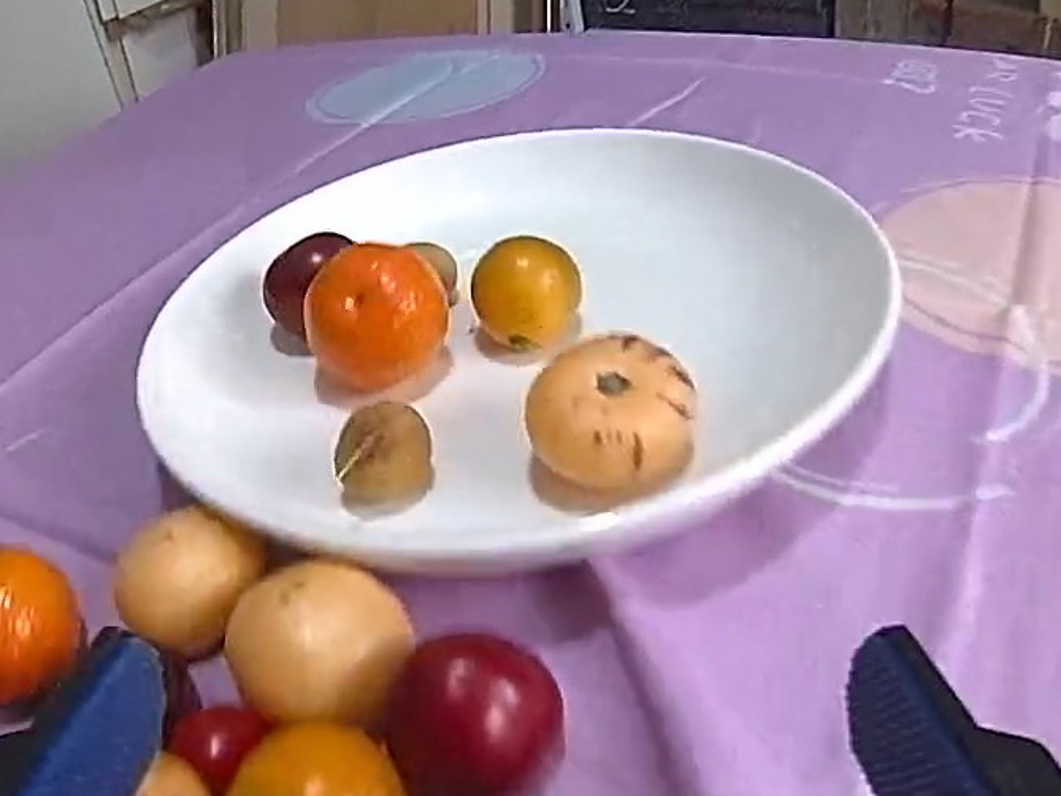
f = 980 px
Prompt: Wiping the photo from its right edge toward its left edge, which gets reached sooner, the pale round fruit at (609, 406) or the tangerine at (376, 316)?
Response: The pale round fruit

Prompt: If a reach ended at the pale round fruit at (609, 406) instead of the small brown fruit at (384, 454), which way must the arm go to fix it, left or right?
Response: Left

